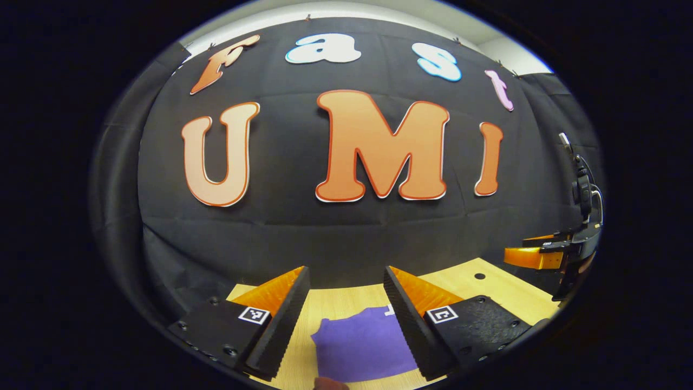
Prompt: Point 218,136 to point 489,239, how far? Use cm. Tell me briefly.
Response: I'd say 118.8 centimeters.

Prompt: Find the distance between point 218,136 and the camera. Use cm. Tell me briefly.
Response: I'd say 36.6 centimeters.

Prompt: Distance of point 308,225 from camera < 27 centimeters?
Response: nope

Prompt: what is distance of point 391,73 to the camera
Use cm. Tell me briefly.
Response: The camera is 37.5 centimeters from point 391,73.

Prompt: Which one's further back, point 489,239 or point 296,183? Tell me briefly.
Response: Point 489,239 lies farther out.

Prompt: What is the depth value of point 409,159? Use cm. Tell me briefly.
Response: It's roughly 43.6 centimeters from the lens.

